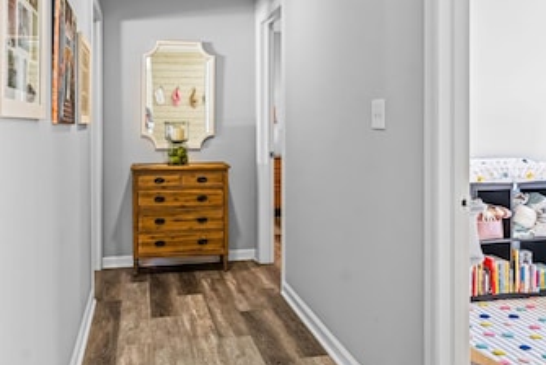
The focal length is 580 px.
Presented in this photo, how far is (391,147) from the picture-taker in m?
2.34

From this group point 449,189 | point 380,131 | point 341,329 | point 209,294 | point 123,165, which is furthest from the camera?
point 123,165

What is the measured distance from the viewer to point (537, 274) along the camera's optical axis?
4.11 m

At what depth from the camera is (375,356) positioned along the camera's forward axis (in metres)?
2.57

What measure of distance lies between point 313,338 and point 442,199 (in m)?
1.61

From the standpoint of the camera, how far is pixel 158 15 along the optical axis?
187 inches

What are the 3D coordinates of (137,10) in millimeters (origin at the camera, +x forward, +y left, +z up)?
(4706, 1127, 1431)

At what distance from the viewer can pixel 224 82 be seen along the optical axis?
195 inches

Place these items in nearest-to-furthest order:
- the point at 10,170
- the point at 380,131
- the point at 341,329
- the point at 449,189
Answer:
the point at 10,170, the point at 449,189, the point at 380,131, the point at 341,329

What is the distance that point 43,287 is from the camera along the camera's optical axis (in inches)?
76.8

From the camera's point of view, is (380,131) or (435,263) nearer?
(435,263)

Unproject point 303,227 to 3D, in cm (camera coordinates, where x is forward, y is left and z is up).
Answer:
(369, -19, -27)

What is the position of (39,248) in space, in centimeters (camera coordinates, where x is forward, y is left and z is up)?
(188, 74, -21)

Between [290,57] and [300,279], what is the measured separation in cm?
143

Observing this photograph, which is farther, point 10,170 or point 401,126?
point 401,126

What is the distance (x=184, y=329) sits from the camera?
3412mm

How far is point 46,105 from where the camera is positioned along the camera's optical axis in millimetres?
1901

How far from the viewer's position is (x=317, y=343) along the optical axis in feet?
10.7

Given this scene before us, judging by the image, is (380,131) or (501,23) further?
(501,23)

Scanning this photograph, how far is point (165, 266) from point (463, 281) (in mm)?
3212

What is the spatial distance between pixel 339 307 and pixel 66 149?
5.09 feet

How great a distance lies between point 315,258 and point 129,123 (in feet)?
7.18

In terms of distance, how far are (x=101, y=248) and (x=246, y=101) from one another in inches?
67.5
